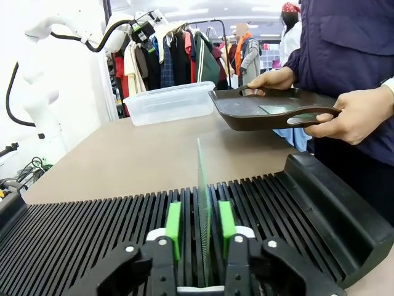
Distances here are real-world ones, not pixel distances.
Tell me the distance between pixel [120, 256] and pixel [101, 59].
91.3 inches.
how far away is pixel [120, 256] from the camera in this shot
3.6 inches.
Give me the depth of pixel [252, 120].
14.1 inches.
